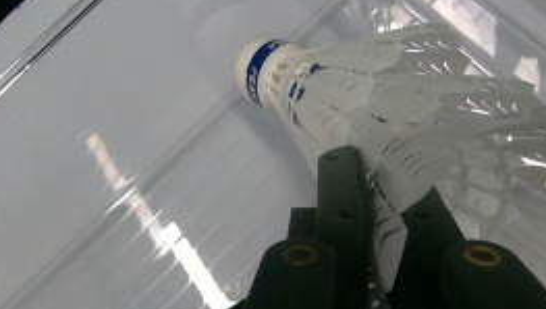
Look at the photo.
Distance from camera to the spot at pixel (84, 121): does it exceed 0.3 m? Answer yes or no.
Answer:
No.
Which object has the greater depth, the spot at pixel (200, 79) or the spot at pixel (345, 258)?
Answer:
The spot at pixel (200, 79).
the depth at the spot at pixel (499, 42) in m?
Answer:
About 0.166 m.
